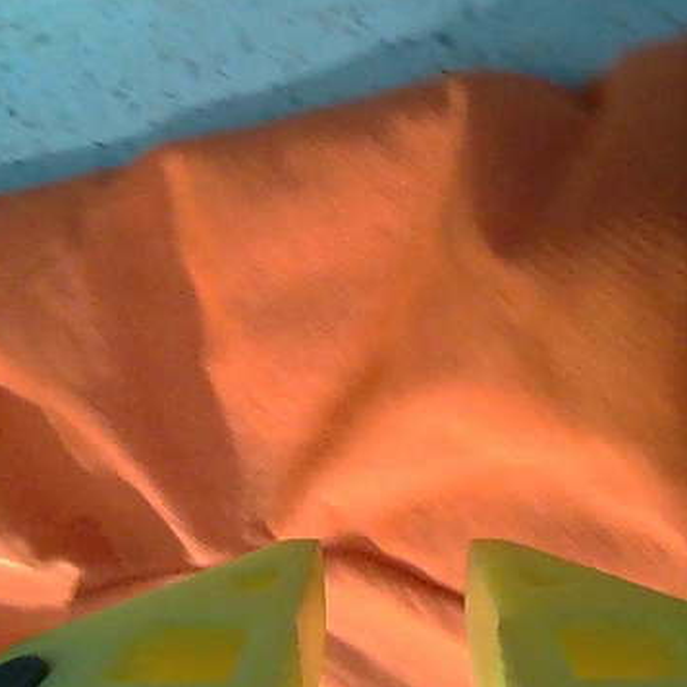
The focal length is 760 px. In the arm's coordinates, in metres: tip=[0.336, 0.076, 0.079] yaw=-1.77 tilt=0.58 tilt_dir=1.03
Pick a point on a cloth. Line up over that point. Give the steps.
Cloth: at (300, 357)
Where the gripper would land: (514, 453)
Offset right in the picture ~ -0.056 m
Offset up in the picture ~ 0.001 m
Picture right, in the arm's axes = (cos(yaw), sin(yaw)) = (cos(-1.77), sin(-1.77)) = (-0.198, -0.980)
Picture up, in the arm's axes = (-sin(yaw), cos(yaw)) = (0.980, -0.198)
Move = offset right * picture right + offset up * picture up = -0.056 * (-0.198, -0.980) + 0.001 * (0.980, -0.198) = (0.012, 0.055) m
Goal = tip + move = (0.336, 0.076) + (0.012, 0.055) = (0.348, 0.131) m
Length of the move = sqrt(0.012**2 + 0.055**2) = 0.056 m
Lined up to begin with (within 0.02 m)? 0.056 >= 0.02, so no
